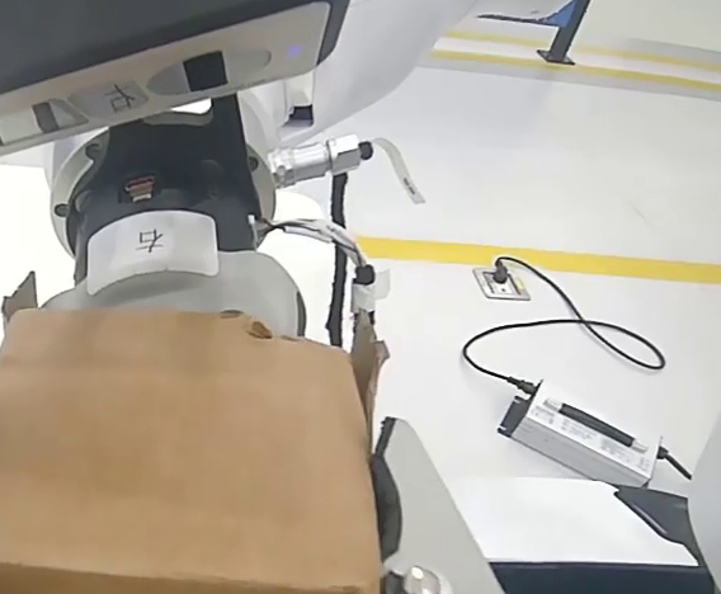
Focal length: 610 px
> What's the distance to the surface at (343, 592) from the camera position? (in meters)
~0.08m.
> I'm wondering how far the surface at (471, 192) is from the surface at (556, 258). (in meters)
~0.37m.
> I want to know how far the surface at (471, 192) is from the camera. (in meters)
~2.20m.
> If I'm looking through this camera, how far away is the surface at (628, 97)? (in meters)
~3.14m.
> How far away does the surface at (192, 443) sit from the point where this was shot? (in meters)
~0.10m.
